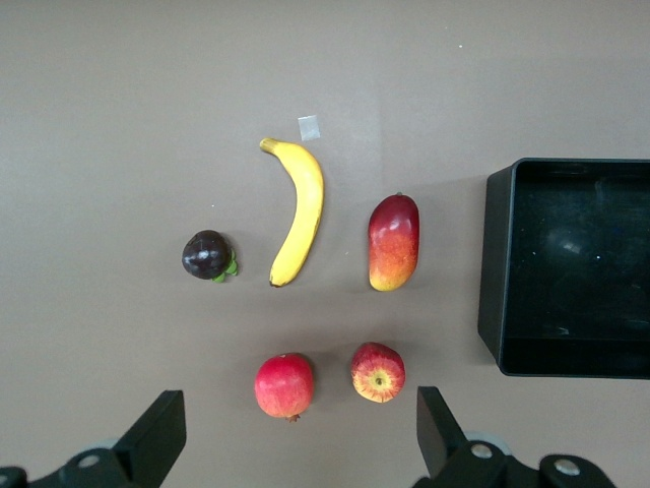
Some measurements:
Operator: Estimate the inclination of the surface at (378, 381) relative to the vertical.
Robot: Roughly 83 degrees.
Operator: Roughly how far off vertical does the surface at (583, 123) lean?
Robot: Roughly 90 degrees.
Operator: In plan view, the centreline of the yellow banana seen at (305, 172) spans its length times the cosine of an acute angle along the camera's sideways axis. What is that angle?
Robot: Roughly 86 degrees.
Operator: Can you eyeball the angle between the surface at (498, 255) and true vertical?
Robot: Roughly 6 degrees.
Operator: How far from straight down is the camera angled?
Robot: Roughly 7 degrees.
